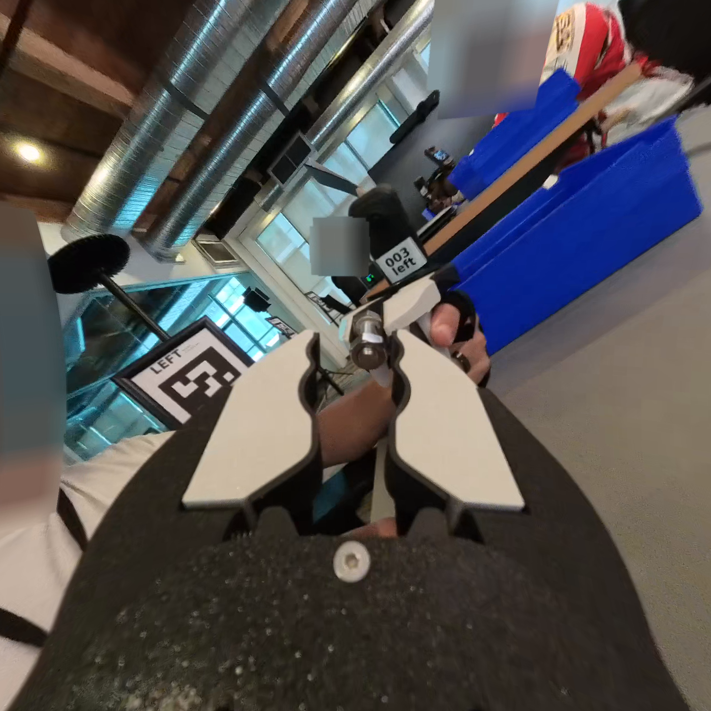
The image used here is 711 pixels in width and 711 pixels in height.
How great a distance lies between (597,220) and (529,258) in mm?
72

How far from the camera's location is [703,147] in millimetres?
426

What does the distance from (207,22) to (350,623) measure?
3.166m

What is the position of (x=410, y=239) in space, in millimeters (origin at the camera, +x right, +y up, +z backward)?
(50, 105, -268)

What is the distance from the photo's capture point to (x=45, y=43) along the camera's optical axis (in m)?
1.899

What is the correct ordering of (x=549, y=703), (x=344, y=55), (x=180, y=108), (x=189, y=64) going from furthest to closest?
(x=344, y=55) > (x=180, y=108) > (x=189, y=64) > (x=549, y=703)

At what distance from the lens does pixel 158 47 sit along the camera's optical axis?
94.40 inches

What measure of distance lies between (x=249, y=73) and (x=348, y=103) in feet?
4.641

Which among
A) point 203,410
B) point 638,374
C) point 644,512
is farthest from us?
point 638,374

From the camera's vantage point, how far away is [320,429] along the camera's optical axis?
1.558 feet

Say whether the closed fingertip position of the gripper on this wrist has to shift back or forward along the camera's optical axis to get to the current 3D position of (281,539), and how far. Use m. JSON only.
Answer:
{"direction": "back", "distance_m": 0.091}

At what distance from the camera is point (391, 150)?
3.517 metres

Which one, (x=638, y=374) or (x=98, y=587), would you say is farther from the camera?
(x=638, y=374)

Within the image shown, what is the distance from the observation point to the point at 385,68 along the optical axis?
372.9 centimetres

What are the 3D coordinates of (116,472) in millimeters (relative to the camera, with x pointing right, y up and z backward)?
(-341, -167, -426)

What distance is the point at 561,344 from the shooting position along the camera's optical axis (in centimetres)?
30.5

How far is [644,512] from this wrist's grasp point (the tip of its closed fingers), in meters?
0.173

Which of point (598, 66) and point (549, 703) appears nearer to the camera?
point (549, 703)

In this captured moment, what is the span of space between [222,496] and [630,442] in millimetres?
232

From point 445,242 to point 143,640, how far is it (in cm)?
83.7

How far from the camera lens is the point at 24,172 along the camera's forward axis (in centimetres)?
246.9

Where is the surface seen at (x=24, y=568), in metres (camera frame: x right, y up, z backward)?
(-0.319, -0.205, -0.287)

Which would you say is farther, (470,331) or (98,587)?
(470,331)

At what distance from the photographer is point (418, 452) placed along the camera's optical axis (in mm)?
72

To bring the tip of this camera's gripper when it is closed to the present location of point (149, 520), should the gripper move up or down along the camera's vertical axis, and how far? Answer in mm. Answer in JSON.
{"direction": "down", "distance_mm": 42}

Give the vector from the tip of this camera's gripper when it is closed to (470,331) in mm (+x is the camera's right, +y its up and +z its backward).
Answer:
(80, 7, -63)

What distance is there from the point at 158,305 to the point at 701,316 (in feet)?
16.485
